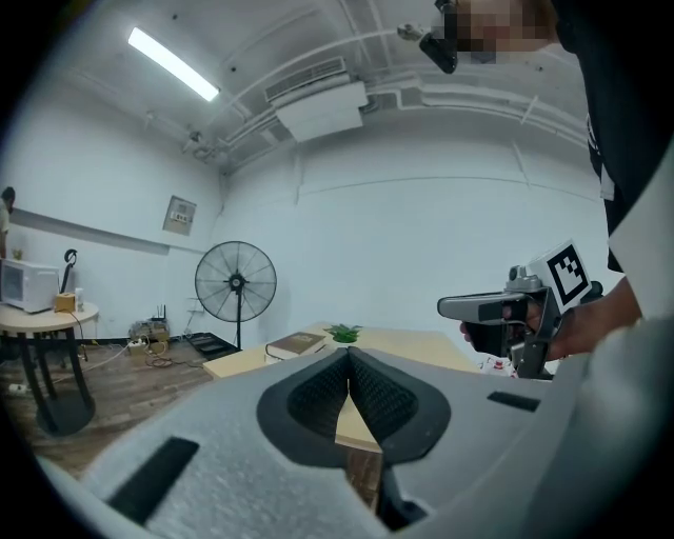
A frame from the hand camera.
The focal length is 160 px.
What's the depth to the point at (228,297)?
(A) 9.5 feet
(B) 4.4 feet
B
the camera and the point at (314,327) more than 5 feet apart?
(A) No
(B) Yes
A
Depth of the point at (415,314) from the viewer?
(A) 0.8 feet
(B) 4.0 feet
(C) 1.3 feet
(D) 2.3 feet
B
Give me the depth of the point at (263,177).
(A) 6.8 feet
(B) 3.8 feet
(C) 12.2 feet
A
Which of these two is further from the camera: the point at (292,216), the point at (444,172)?
(A) the point at (444,172)
(B) the point at (292,216)
B
Please tell me the depth of the point at (454,152) as seen from the camera.
(A) 7.2 feet
(B) 13.1 feet
(C) 4.0 feet
(D) 2.2 feet
C
